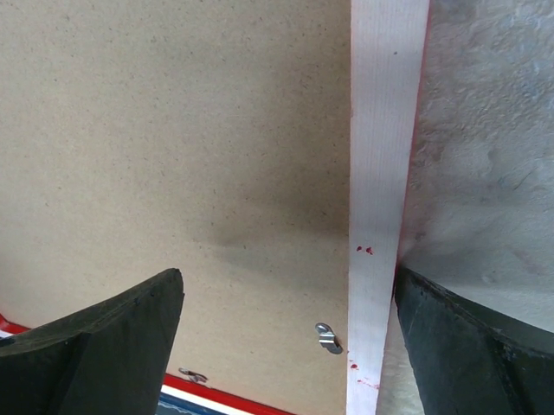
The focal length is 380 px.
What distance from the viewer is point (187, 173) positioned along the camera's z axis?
0.492ft

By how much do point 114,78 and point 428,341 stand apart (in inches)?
5.30

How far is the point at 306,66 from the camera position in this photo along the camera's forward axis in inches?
4.19

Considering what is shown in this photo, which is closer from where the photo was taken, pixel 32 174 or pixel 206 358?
pixel 32 174

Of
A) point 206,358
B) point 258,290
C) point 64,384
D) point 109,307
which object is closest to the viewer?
point 64,384

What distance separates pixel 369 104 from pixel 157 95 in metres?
0.07

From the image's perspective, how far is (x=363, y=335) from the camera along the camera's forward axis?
174mm

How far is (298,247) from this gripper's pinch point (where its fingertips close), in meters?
0.01

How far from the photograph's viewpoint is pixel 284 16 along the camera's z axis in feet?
0.33

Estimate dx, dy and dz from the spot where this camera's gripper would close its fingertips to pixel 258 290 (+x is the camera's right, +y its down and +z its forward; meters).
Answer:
(-0.013, 0.012, 0.036)

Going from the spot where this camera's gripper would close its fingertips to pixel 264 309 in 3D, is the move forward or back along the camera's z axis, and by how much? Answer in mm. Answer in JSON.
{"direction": "forward", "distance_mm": 45}

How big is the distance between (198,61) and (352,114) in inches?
1.99

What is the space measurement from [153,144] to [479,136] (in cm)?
11.3

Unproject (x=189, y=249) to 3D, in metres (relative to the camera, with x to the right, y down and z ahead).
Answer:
(-0.042, 0.020, 0.183)

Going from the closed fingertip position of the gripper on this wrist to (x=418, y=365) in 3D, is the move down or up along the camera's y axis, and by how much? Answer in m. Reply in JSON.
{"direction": "down", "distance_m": 0.023}

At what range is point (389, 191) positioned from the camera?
120mm

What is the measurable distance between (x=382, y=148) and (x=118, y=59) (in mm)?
92

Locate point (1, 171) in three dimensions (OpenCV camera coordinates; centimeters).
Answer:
(-14.3, -1.9, 20.0)

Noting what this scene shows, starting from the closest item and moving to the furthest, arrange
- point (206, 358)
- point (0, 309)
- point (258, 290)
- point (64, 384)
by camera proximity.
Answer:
1. point (64, 384)
2. point (258, 290)
3. point (206, 358)
4. point (0, 309)

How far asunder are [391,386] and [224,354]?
0.11m

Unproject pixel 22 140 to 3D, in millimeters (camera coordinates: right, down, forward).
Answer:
(-117, -31, 176)

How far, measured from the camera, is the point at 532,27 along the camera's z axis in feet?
0.27

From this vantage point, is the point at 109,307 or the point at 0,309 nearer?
the point at 109,307

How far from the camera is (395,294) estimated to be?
0.14 m

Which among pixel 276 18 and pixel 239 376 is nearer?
pixel 276 18

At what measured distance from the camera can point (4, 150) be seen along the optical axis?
186mm

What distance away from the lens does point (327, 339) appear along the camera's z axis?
0.19 metres
